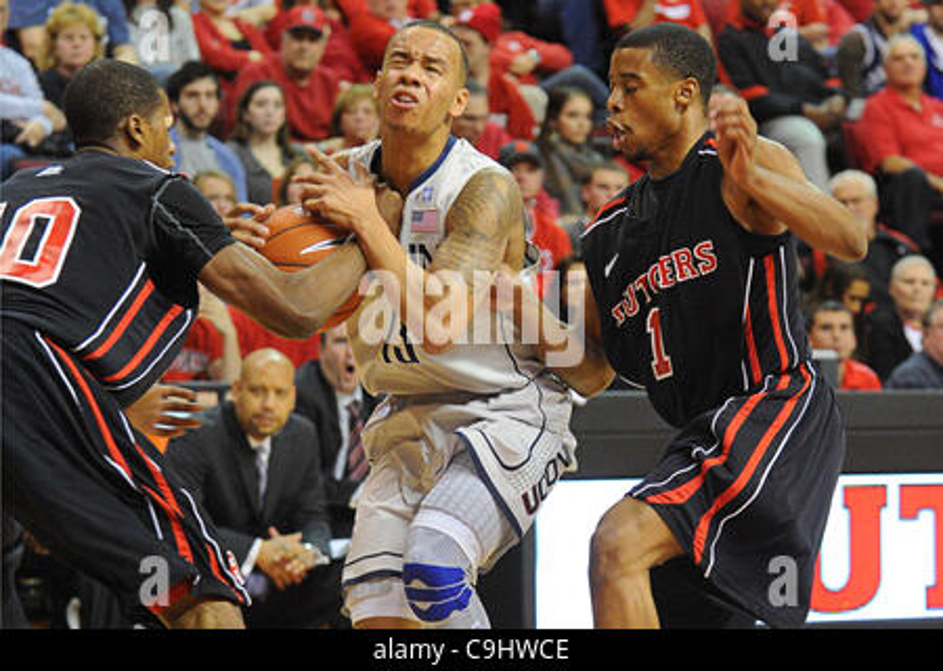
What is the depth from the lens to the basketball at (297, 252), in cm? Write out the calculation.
Opposite edges: (275, 210), (357, 308)
Real size across the line of sight ≈ 34.6 cm
Apparent size = √((357 - 275)² + (308 - 210)²) = 128 px
Focal length ≈ 2980 px
Depth = focal length · real size / apparent size = 2980 · 34.6 / 128 = 805.5 cm
